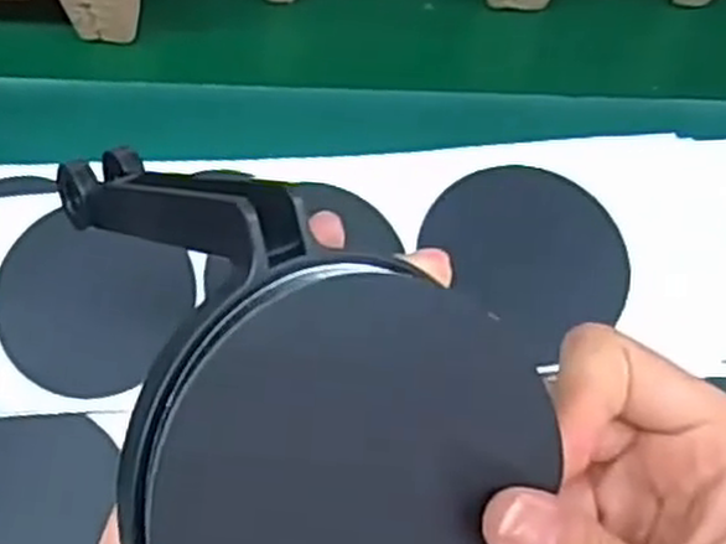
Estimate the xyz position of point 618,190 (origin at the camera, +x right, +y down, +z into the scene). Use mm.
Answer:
(126, -42, 490)

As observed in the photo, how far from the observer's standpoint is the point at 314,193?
46.0 centimetres

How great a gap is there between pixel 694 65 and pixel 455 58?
13.0 cm

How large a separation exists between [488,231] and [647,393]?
0.725ft

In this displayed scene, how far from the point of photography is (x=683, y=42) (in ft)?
1.80

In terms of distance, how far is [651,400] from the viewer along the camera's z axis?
24.6cm

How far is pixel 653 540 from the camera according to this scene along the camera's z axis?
0.852 feet

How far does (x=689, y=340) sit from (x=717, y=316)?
1.9cm

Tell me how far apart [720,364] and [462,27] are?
22.6 cm

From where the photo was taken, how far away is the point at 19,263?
1.419ft

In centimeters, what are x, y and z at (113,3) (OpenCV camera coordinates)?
(-13.1, -14.1, 46.8)

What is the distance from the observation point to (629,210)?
485 mm

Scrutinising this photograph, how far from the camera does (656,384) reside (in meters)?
0.24

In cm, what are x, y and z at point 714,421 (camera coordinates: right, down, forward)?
(8.3, 3.5, 24.6)

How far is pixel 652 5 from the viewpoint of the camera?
549 millimetres

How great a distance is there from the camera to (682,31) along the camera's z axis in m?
0.55
